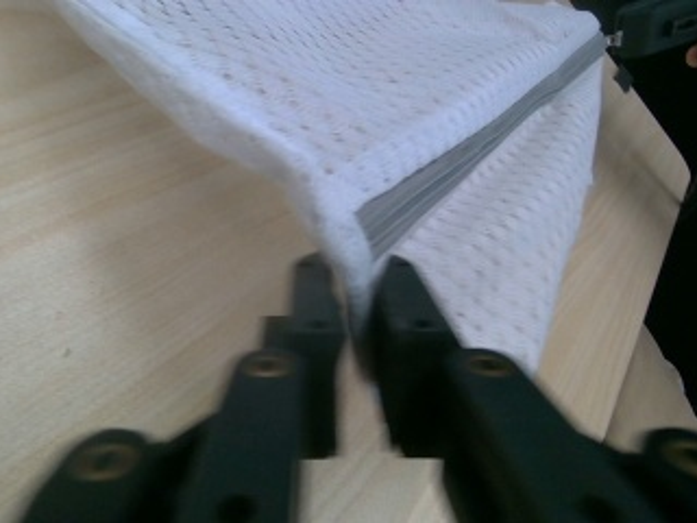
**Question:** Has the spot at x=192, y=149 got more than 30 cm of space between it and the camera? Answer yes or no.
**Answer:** No

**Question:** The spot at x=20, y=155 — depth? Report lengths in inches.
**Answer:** I'd say 4.7 in.

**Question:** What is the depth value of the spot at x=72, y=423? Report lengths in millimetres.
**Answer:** Around 106 mm.

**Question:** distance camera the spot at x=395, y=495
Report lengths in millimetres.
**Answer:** Roughly 154 mm.

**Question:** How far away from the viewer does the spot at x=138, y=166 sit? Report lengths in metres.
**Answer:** The camera is 0.140 m from the spot at x=138, y=166.

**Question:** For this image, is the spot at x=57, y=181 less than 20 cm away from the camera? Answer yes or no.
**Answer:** Yes

